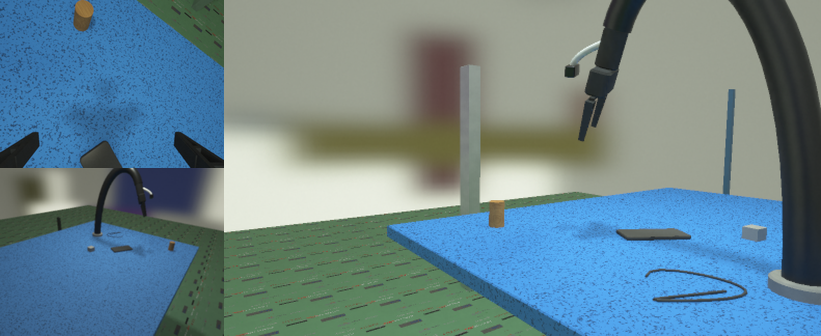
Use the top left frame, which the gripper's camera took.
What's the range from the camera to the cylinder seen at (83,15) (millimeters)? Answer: Roughly 306 millimeters
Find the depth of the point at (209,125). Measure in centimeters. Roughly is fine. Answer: Roughly 46 centimeters
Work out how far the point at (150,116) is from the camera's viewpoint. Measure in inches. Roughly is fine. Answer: Roughly 16 inches
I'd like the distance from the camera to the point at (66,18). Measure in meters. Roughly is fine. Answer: Roughly 0.36 meters
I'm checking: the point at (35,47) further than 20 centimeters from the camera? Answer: Yes
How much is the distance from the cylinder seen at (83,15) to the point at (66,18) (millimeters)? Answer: Roughly 76 millimeters
